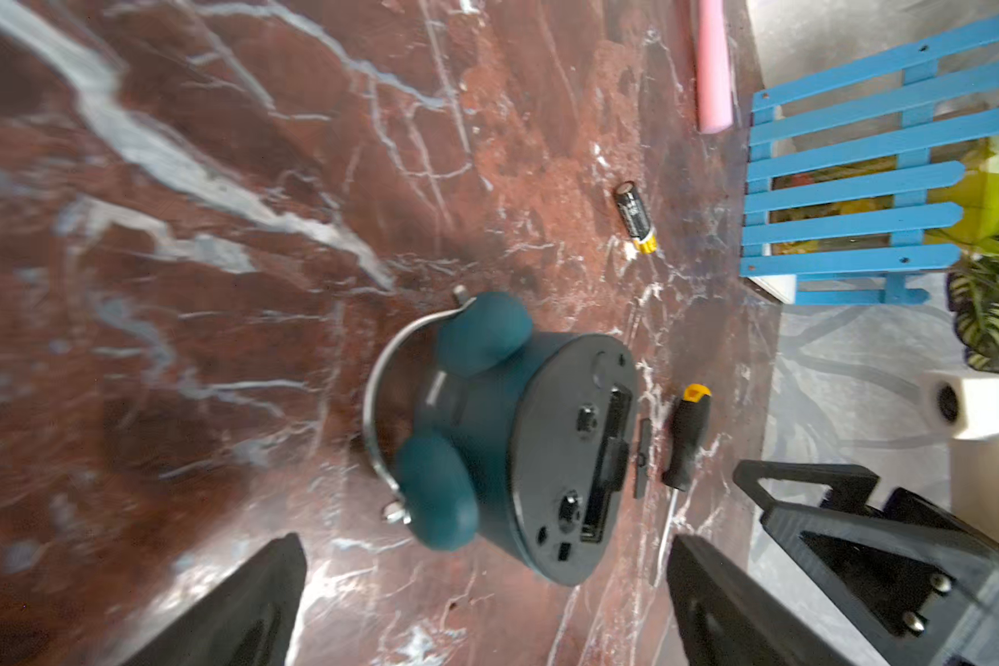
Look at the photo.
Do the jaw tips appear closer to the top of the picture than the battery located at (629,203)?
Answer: no
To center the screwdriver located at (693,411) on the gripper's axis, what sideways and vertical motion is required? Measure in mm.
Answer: right 180 mm and down 112 mm
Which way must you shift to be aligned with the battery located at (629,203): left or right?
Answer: right
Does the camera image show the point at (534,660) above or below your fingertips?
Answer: below
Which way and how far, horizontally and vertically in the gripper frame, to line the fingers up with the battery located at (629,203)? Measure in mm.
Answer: right 92 mm and up 51 mm
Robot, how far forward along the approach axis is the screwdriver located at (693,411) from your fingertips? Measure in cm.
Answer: 20.5 cm
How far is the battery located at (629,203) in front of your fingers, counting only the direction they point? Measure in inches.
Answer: 7.5 in
